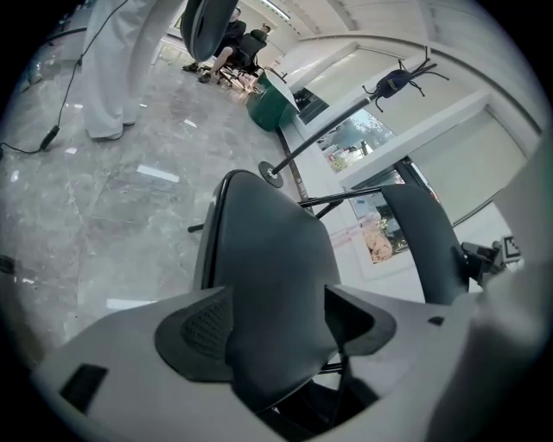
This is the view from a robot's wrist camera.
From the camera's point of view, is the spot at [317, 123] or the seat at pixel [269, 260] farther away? The spot at [317, 123] is the more distant one.
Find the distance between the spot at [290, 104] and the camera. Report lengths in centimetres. Its depth is about 134.2 centimetres.
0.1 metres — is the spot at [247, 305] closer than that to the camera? Nope.
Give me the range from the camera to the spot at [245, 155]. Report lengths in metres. Close to 1.012 metres.
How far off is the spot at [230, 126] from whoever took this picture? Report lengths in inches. It's about 40.8 inches away.
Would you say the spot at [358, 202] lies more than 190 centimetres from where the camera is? Nope.
